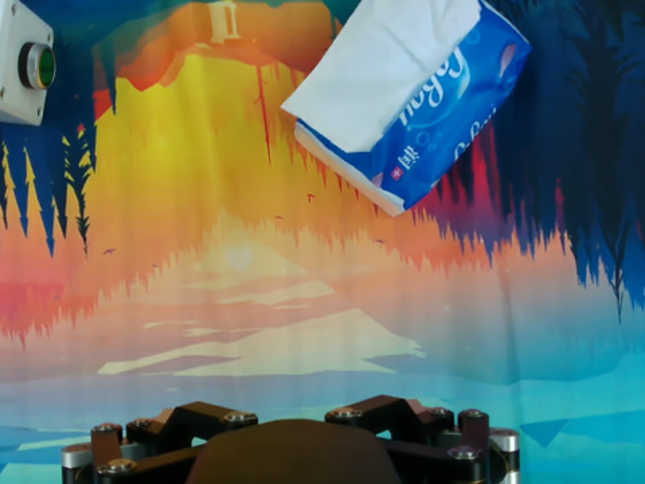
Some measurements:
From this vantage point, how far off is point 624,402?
45.9 cm

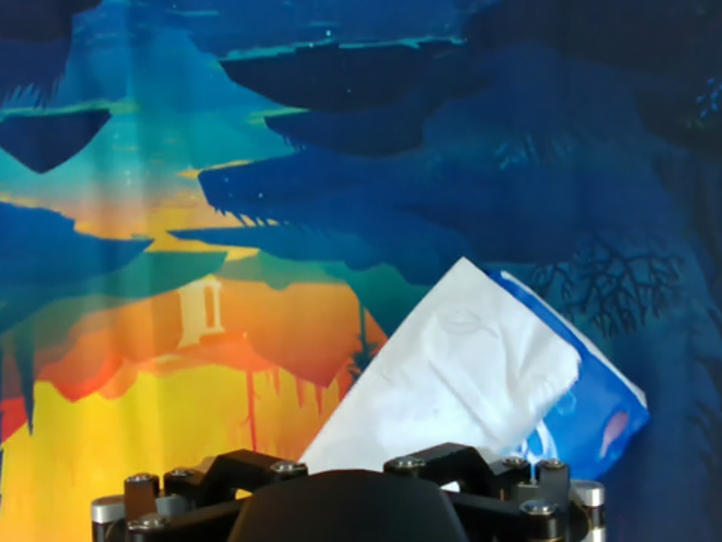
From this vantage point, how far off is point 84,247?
32.4 cm

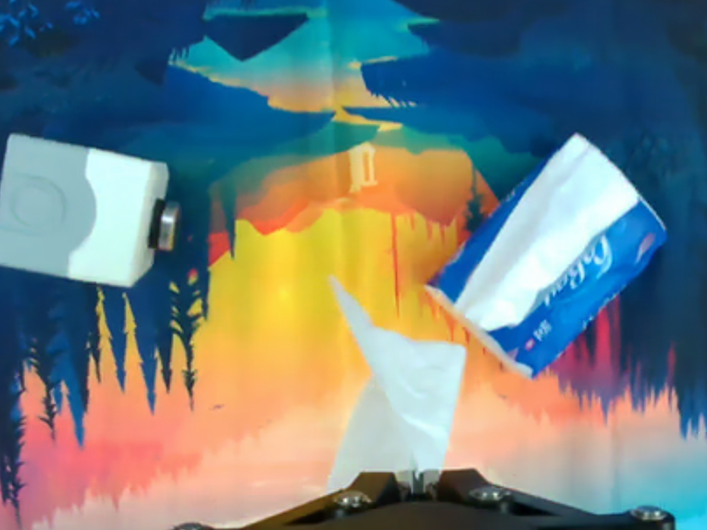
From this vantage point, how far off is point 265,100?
51.2 cm

